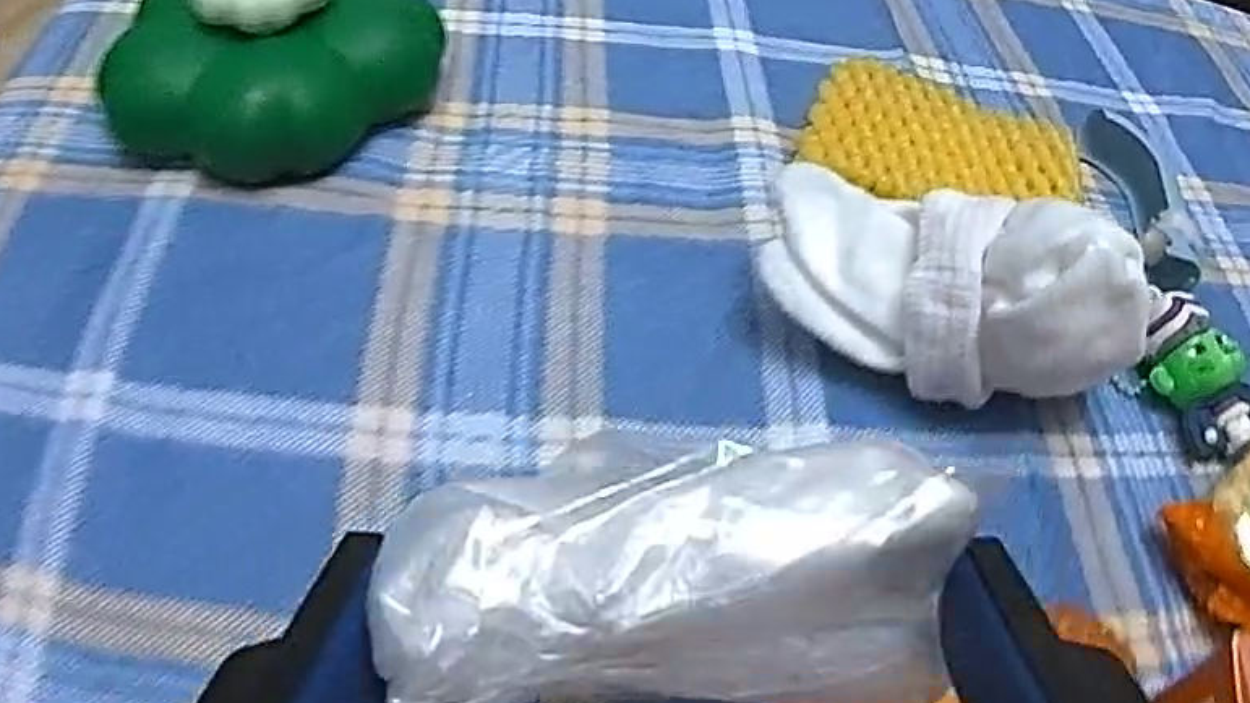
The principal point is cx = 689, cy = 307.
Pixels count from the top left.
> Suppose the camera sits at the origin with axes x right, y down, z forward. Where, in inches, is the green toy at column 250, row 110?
(-4.1, -1.7, 8.7)
